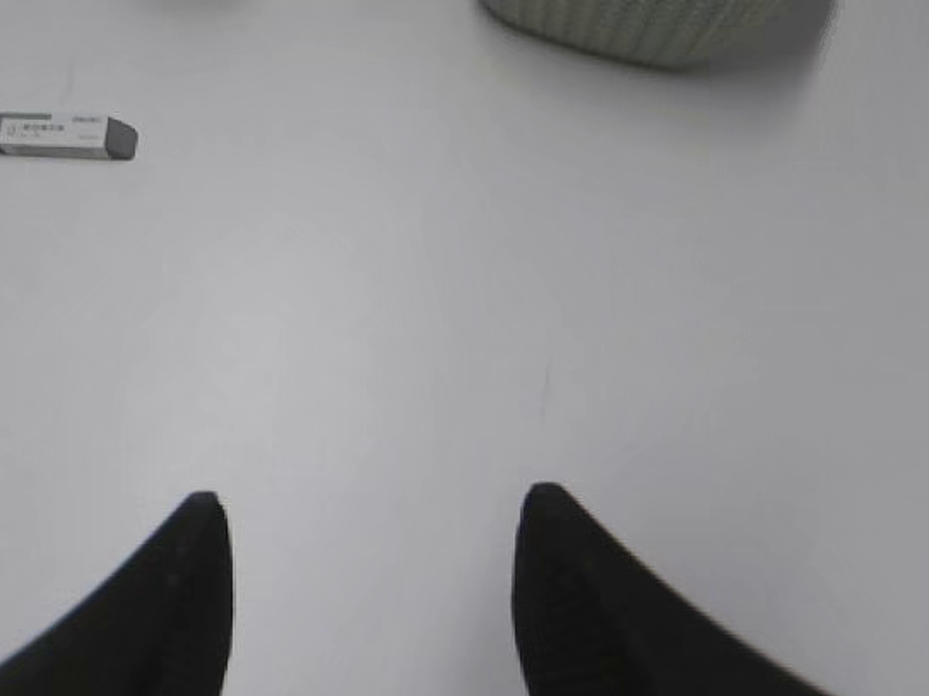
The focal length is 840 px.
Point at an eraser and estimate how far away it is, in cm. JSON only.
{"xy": [17, 135], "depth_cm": 35.0}
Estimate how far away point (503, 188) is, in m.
0.35
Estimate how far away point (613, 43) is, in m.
0.36
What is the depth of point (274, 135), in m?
0.36
